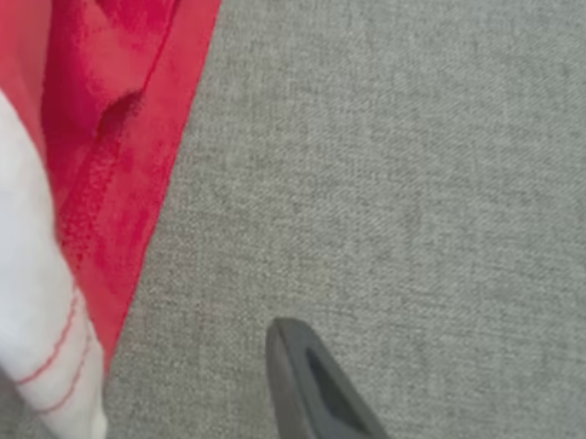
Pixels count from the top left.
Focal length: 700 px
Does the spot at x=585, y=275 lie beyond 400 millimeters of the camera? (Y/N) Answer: N
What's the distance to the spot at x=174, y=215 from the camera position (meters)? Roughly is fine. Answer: 0.14
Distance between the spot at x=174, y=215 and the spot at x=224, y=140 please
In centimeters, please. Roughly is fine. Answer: 2
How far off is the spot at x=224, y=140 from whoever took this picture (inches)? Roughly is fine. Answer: 6
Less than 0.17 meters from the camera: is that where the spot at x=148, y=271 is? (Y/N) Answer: Y
